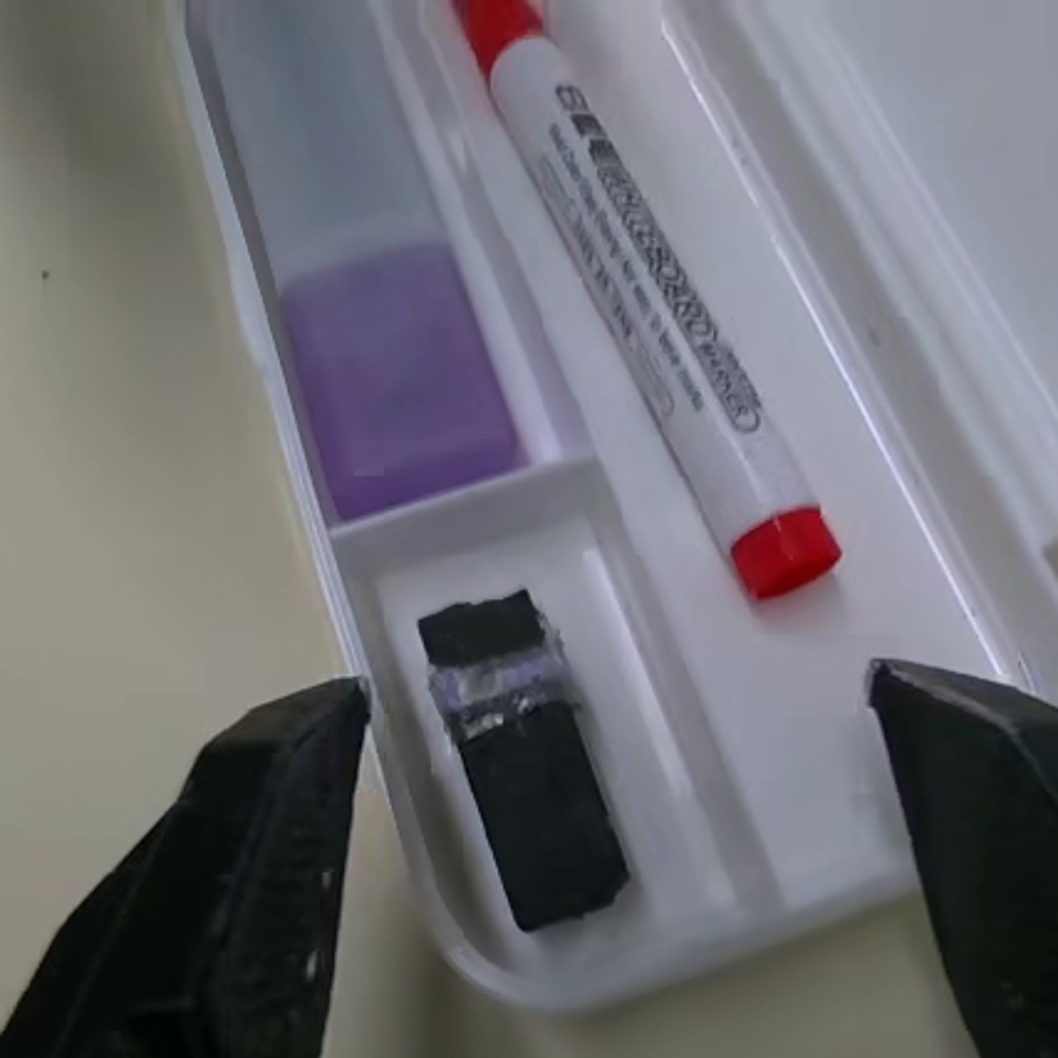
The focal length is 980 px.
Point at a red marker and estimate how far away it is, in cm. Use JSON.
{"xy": [635, 273], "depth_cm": 13.7}
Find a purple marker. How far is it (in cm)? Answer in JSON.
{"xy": [402, 370], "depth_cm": 14.0}
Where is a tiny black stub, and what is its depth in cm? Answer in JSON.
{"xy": [524, 754], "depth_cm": 11.3}
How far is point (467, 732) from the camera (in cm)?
11.4
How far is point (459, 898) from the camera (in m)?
0.117
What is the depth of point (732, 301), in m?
0.147
